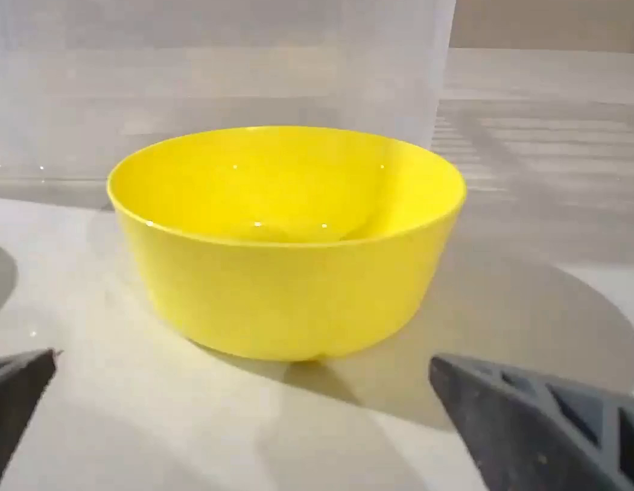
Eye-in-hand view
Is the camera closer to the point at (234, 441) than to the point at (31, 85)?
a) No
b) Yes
b) Yes
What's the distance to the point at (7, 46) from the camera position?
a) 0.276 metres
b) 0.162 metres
a) 0.276 metres
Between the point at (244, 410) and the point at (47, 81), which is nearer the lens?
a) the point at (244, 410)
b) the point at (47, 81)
a) the point at (244, 410)
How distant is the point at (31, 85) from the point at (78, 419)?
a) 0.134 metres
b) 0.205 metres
b) 0.205 metres
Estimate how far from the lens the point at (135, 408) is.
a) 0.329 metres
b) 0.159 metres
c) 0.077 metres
b) 0.159 metres
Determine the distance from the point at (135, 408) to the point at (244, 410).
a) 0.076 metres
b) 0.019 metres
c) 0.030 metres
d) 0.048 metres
c) 0.030 metres
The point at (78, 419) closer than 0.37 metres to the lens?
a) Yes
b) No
a) Yes
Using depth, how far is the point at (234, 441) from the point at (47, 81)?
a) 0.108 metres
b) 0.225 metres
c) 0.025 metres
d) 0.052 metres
b) 0.225 metres
